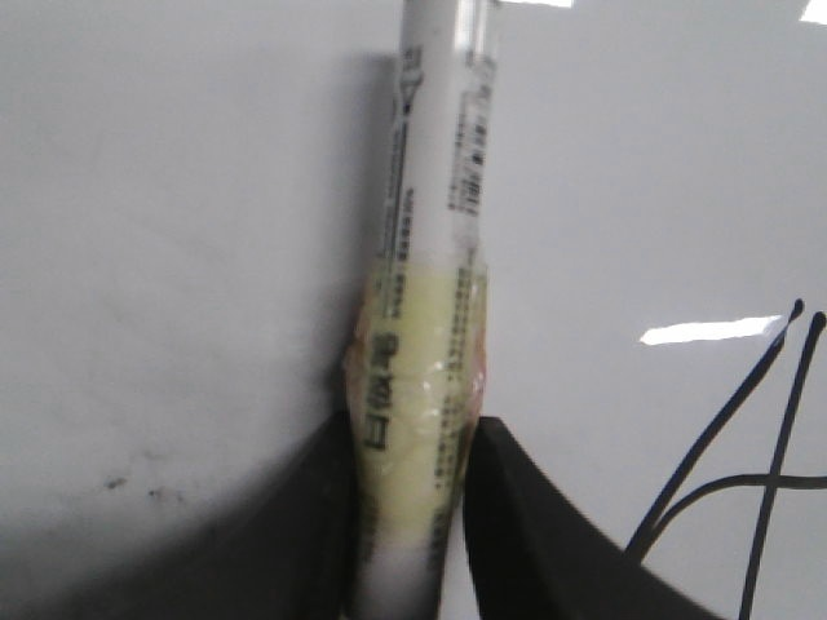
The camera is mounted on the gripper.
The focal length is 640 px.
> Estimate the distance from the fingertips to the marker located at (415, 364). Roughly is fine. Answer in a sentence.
The distance separating the marker located at (415, 364) from the fingertips is 0.03 metres.
